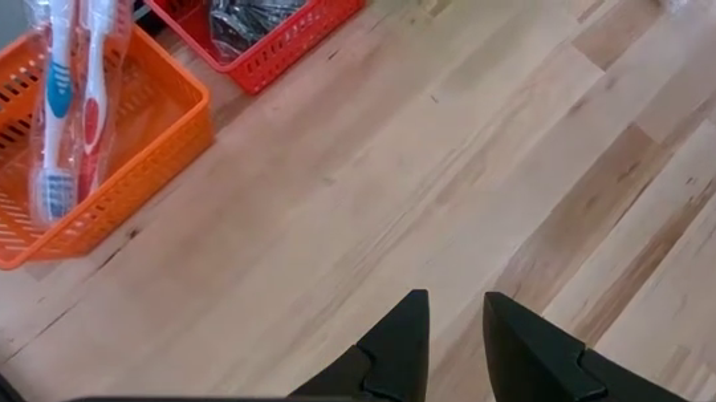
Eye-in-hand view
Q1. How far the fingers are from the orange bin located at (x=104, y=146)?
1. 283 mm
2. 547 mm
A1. 1. 283 mm

